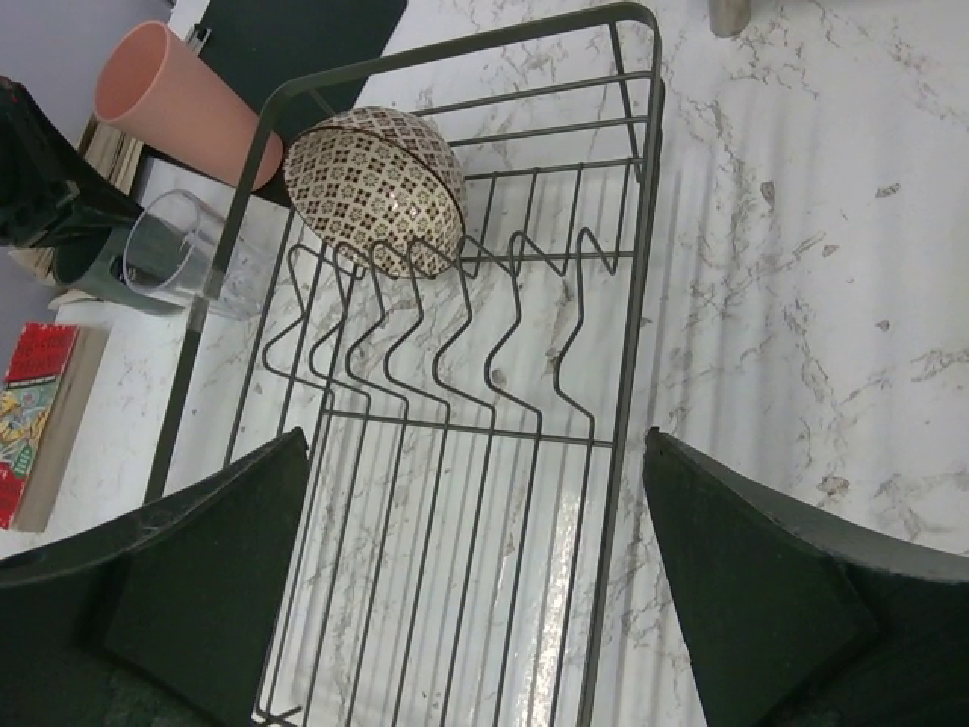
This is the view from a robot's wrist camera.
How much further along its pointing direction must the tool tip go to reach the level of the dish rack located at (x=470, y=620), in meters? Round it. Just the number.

0.03

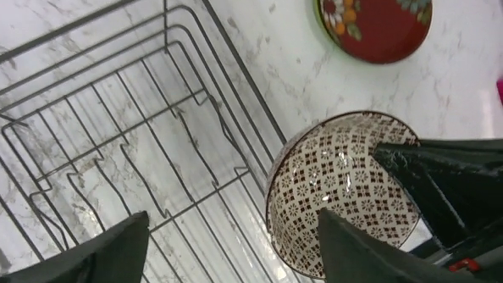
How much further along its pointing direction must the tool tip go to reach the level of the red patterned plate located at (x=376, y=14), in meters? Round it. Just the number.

0.36

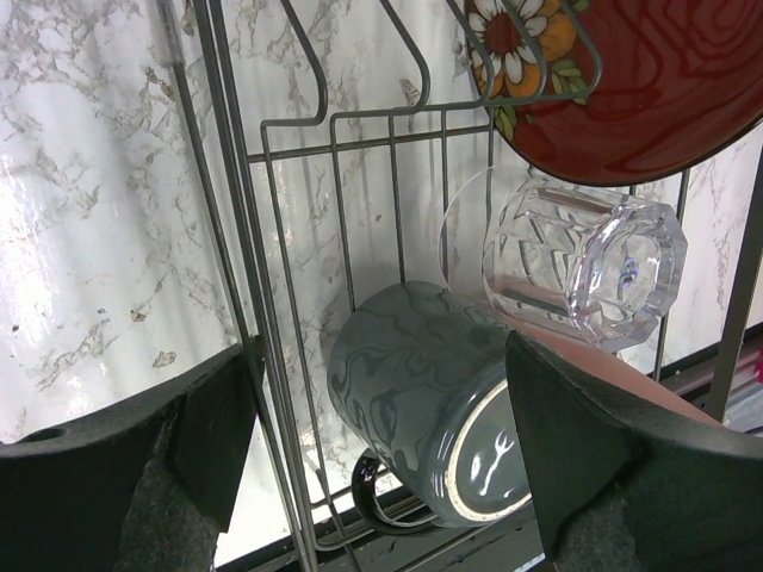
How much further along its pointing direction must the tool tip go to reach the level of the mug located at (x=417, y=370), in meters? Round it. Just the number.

0.01

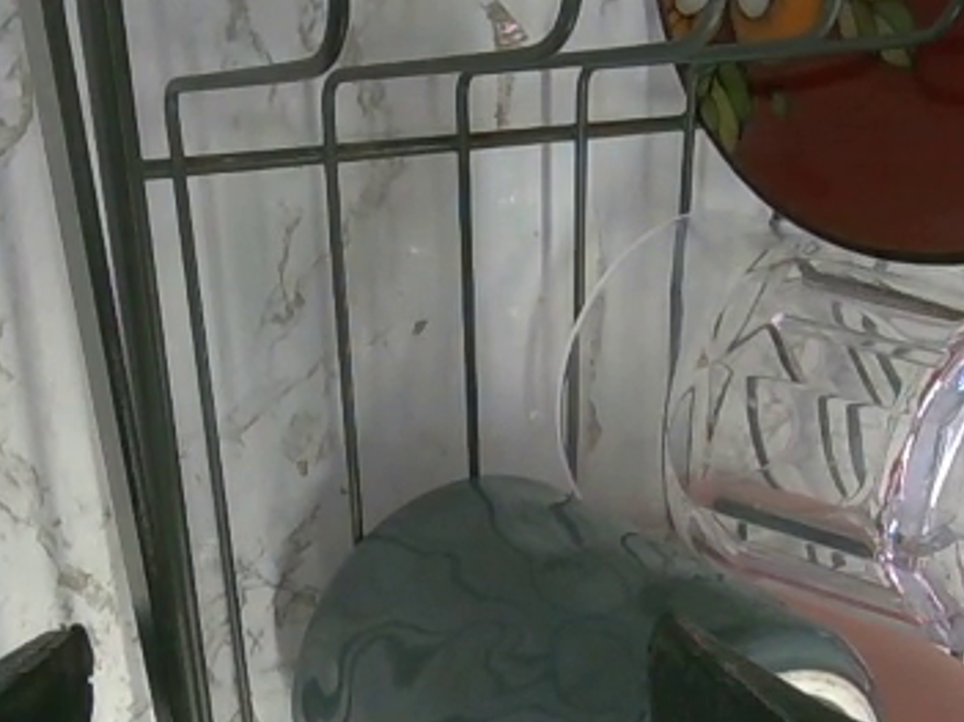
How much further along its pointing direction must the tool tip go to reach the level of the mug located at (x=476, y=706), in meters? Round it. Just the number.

0.01

